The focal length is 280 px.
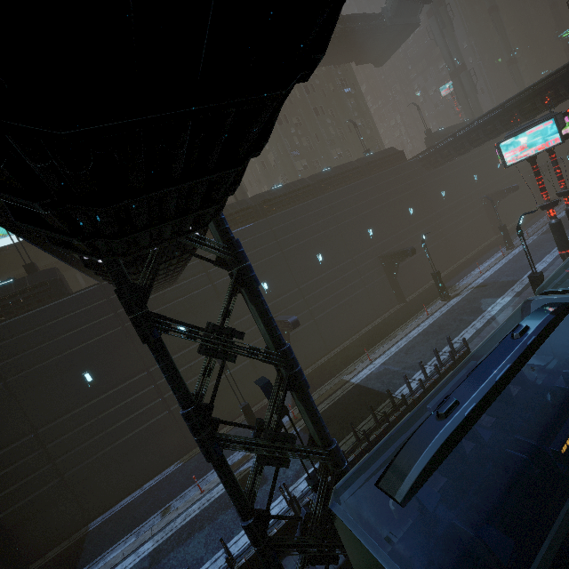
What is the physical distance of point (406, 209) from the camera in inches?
1126

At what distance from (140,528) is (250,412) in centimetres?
720

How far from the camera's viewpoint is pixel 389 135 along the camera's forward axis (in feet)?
244

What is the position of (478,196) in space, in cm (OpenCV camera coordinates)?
(2283, -1040, 3344)

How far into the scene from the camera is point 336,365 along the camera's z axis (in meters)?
20.5

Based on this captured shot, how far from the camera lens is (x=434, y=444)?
457cm

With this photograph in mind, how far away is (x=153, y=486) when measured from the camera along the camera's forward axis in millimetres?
16406

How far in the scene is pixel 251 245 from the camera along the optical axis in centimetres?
2119

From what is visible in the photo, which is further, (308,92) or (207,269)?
(308,92)

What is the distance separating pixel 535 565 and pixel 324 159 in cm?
4002

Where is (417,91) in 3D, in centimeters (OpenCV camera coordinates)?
(3002, -4367, 6425)

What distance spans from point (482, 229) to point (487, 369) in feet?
114

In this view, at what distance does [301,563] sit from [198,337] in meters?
6.97

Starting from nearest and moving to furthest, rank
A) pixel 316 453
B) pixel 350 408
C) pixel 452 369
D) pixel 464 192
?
pixel 316 453 < pixel 452 369 < pixel 350 408 < pixel 464 192

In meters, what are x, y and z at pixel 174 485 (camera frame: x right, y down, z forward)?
(-6.01, 11.02, 15.57)

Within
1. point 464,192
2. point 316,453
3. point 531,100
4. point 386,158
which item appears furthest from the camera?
point 464,192

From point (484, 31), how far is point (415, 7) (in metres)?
40.6

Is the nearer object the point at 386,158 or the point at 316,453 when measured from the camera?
the point at 316,453

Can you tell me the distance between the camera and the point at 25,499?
584 inches

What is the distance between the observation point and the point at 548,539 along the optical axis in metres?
4.12

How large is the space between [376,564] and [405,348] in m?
15.9

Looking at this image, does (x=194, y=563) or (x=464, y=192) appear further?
(x=464, y=192)

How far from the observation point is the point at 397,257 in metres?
24.3
